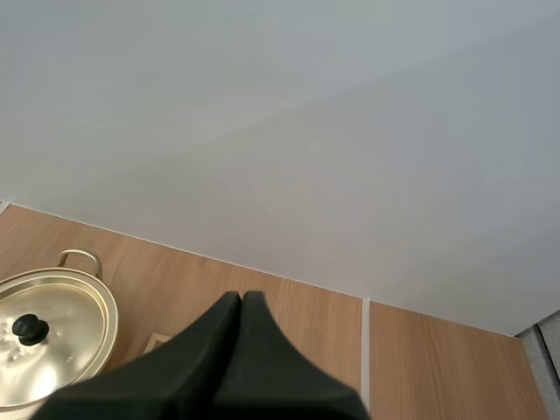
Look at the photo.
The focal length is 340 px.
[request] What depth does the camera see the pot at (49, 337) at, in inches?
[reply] 14.3 in
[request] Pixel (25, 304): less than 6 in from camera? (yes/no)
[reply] no
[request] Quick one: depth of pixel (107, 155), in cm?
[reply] 43.6 cm
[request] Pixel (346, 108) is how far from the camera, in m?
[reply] 0.331 m
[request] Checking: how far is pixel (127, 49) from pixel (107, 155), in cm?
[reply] 15.7 cm
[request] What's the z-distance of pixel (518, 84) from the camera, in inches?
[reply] 11.3 in
